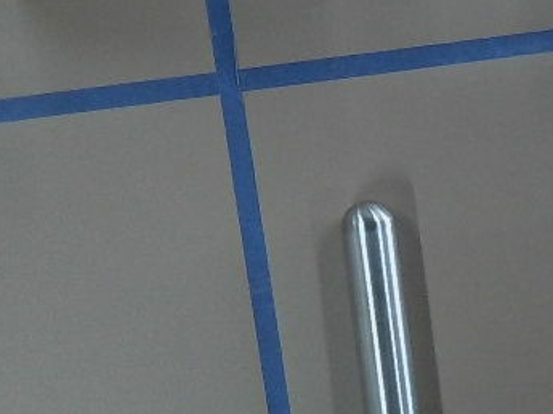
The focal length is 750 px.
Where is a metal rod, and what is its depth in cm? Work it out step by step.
Position in the image: (383, 337)
Edge pixels: (366, 398), (414, 393)
Size in the image = sqrt((414 - 366)^2 + (398 - 393)^2) = 48 px
Actual size: about 2.2 cm
Depth = focal length * actual size / size in the image = 750 * 2.2 / 48 = 34.4 cm
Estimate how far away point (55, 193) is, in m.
0.320
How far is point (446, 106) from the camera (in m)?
0.334
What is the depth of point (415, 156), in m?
0.334
